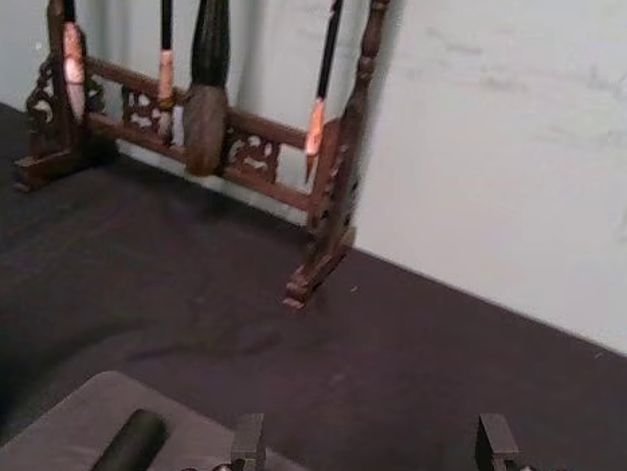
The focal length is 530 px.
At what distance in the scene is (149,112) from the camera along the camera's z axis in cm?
42.1

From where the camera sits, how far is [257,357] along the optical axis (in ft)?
1.06

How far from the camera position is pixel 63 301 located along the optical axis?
343mm

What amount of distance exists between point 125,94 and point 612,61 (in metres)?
0.34

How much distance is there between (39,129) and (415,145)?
0.30m

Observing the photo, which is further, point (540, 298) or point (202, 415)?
point (540, 298)

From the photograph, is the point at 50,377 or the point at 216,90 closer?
the point at 50,377

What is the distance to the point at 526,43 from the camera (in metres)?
0.33

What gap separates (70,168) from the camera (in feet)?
1.56

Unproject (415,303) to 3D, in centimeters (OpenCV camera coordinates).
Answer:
(7.7, 5.2, 39.2)

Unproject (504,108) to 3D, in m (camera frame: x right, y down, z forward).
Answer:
(0.127, -0.085, 0.348)

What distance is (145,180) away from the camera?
0.49 m

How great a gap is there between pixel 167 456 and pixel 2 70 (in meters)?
0.49

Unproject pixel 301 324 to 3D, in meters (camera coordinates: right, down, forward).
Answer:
(-0.008, 0.060, 0.357)

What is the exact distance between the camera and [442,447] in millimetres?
284

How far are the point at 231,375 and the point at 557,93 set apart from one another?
26.6 centimetres

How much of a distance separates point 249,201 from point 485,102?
224 millimetres

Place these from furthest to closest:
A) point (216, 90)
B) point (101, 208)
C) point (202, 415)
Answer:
point (101, 208) > point (216, 90) > point (202, 415)

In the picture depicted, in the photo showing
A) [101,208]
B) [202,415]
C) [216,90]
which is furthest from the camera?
[101,208]

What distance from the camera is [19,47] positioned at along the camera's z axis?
54.7cm

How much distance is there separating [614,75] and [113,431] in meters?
0.34

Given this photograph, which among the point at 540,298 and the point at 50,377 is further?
the point at 540,298

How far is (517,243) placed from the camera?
1.248 ft
